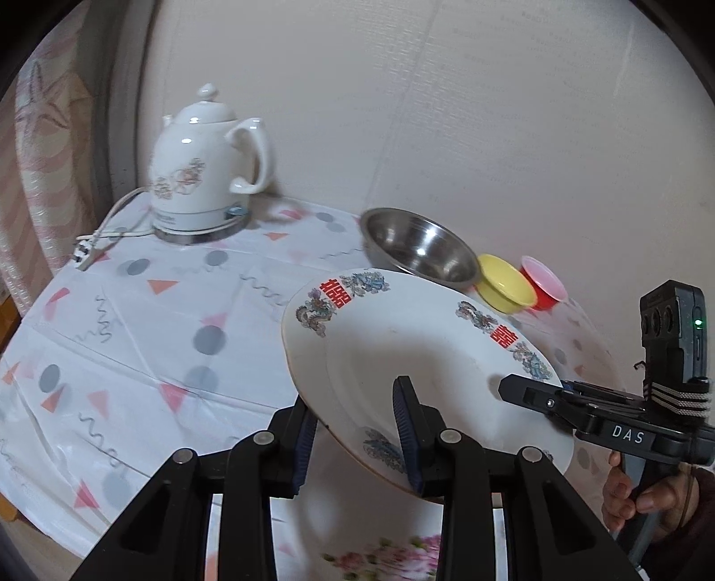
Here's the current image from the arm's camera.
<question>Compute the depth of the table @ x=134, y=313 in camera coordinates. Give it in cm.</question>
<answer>20.4 centimetres.</answer>
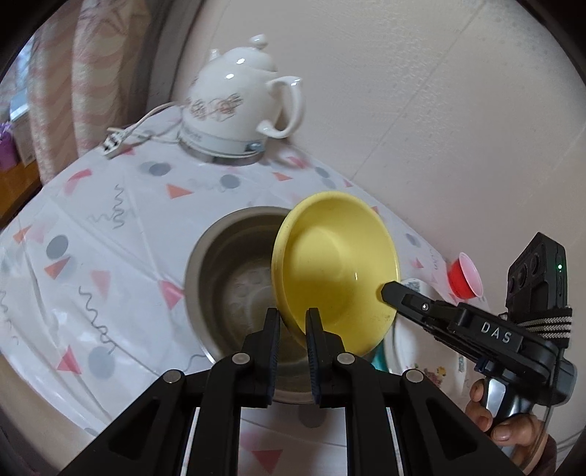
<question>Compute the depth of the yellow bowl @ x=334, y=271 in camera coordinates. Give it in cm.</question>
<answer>18.8 centimetres.</answer>
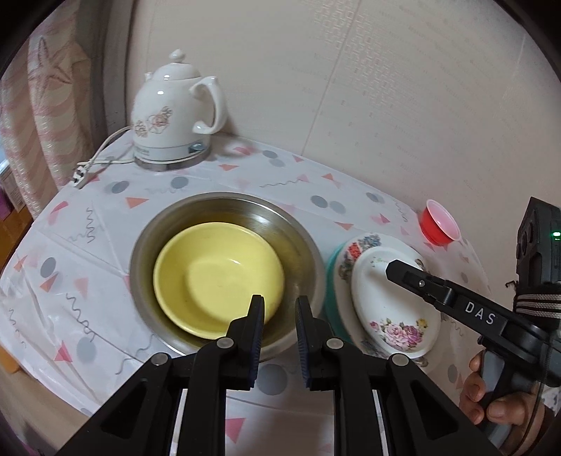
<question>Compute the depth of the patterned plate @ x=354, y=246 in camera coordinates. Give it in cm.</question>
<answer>25.8 centimetres.</answer>
